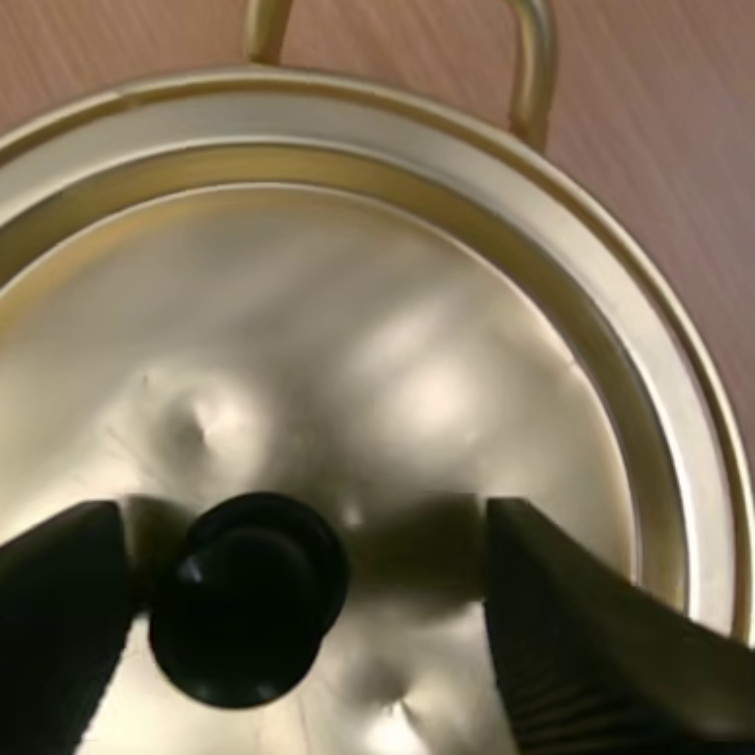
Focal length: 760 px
<question>Which image half, right or left, should the arm drop a lid in so it shares a side with the black knob seen at column 249, row 598?
1: left
2: right</question>
<answer>1</answer>
<question>Reading the photo row by row from the top, which of the black knob seen at column 249, row 598 or the lid seen at column 206, row 288 would you reach first?
1: the lid
2: the black knob</question>
<answer>1</answer>
